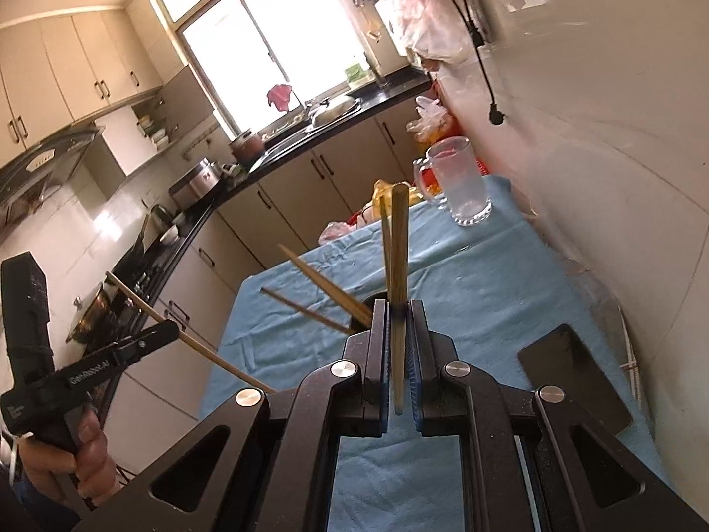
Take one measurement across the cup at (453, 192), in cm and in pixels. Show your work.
Physical span ≈ 16.4 cm
Edges: (436, 144), (465, 226)
Span in pixels = √((465 − 436)² + (226 − 144)²) = 87 px
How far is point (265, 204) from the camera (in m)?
1.647
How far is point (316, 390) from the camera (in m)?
0.069
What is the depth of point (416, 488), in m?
0.248
